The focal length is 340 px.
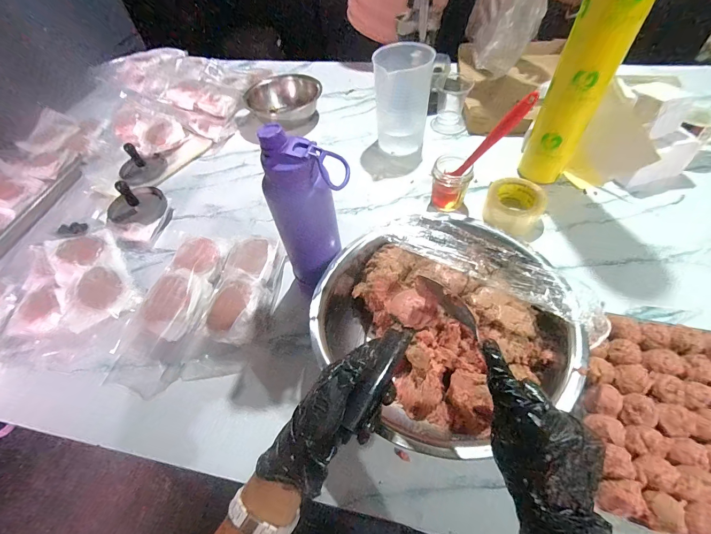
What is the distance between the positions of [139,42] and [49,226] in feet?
5.192

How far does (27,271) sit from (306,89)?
75.0cm

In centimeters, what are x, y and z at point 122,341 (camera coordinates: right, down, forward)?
(-38.1, 12.2, 54.7)

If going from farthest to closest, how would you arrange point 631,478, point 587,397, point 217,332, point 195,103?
point 195,103
point 217,332
point 587,397
point 631,478

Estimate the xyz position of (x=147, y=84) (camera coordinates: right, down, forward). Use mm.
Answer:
(-585, -514, 943)

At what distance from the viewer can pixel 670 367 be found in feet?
1.512

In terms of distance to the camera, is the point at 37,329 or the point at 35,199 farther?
the point at 35,199

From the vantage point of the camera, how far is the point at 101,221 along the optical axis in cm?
70.4

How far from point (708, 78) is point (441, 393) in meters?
1.181

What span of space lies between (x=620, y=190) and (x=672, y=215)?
100 millimetres

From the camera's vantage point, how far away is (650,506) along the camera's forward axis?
1.230 ft

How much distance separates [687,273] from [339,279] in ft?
1.961

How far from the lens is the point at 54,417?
1.690 feet

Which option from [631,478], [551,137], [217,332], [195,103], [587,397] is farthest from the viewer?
[195,103]

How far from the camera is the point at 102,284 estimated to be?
24.49 inches

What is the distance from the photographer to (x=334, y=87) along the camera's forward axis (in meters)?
1.028

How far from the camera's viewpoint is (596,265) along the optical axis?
1.950 feet

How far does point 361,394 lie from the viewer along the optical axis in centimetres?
30.9

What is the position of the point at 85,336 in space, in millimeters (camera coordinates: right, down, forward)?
(-459, 119, 569)

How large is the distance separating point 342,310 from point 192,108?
739mm

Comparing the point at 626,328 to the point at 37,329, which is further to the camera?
the point at 37,329

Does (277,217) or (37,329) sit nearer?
(277,217)

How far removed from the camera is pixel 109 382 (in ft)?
1.756
